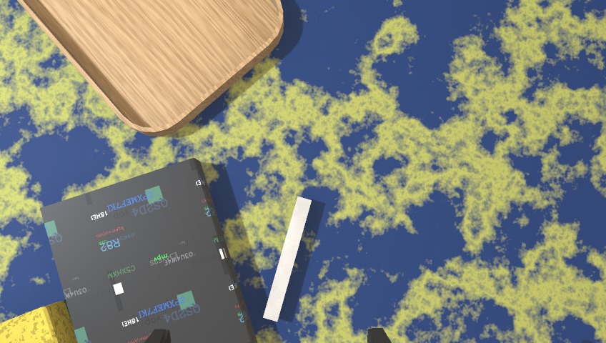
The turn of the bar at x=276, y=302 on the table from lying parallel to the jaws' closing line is 74°.
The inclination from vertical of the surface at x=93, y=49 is 90°.
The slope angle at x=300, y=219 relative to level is 0°.
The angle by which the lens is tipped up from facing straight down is 6°.
